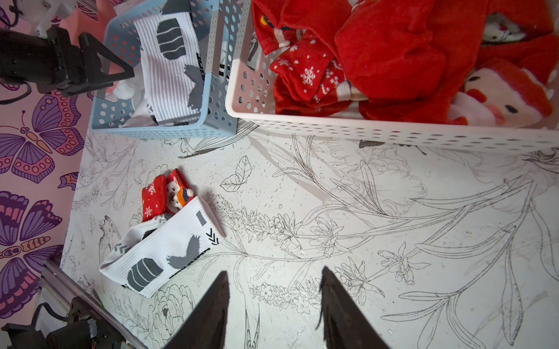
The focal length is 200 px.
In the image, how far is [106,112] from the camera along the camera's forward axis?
1.260 ft

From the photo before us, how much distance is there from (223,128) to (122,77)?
20.4 centimetres

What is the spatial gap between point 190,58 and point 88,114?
0.56 metres

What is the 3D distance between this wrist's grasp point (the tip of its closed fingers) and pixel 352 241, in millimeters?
167

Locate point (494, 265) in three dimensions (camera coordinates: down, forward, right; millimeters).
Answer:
(80, 179, 201)

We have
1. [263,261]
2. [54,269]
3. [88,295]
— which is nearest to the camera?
[263,261]

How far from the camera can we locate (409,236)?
0.685ft

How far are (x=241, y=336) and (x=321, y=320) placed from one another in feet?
0.41

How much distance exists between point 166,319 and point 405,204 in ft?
1.37

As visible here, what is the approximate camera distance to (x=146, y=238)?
1.058 ft

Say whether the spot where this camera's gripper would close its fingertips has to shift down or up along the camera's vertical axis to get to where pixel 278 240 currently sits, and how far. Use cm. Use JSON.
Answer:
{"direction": "down", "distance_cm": 3.8}

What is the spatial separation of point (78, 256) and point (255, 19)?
2.157ft

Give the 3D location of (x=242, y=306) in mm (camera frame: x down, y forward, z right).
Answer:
(183, 284, -46)

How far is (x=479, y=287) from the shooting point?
18.2 centimetres

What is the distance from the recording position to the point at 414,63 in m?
0.16

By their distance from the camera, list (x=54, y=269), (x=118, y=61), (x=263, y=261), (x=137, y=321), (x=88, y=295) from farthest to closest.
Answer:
(x=54, y=269), (x=88, y=295), (x=137, y=321), (x=118, y=61), (x=263, y=261)

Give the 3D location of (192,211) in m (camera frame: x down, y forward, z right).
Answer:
(0.061, 0.316, -0.131)

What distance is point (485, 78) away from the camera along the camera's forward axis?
0.513 ft

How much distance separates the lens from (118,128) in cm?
32.4

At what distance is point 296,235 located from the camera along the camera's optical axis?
26.1 cm

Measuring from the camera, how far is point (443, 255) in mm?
195

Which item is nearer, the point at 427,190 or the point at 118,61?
the point at 427,190

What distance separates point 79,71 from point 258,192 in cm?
30.0

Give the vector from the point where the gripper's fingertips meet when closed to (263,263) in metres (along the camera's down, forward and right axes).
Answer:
(0.071, 0.182, -0.016)

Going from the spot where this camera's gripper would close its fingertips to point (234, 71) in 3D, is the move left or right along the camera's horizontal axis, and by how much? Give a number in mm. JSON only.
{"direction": "left", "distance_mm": 46}

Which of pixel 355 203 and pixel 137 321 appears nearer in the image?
pixel 355 203

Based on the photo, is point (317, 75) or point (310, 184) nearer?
point (317, 75)
